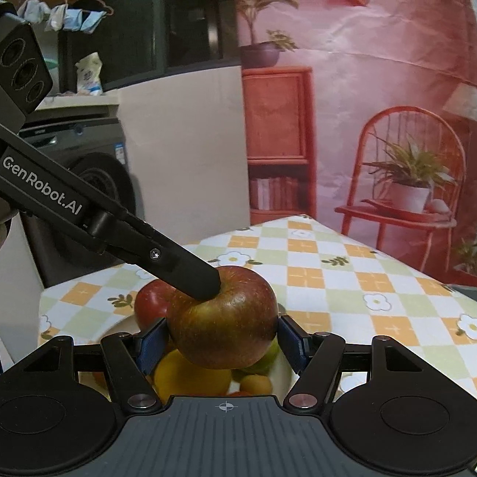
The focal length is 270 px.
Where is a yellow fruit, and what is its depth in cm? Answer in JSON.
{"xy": [257, 385], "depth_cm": 20.2}
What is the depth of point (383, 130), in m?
0.64
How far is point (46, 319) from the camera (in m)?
0.33
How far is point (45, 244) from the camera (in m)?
0.82
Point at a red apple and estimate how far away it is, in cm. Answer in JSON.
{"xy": [226, 332], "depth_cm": 12.1}
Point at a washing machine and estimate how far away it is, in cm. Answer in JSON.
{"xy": [89, 146], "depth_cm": 95.3}
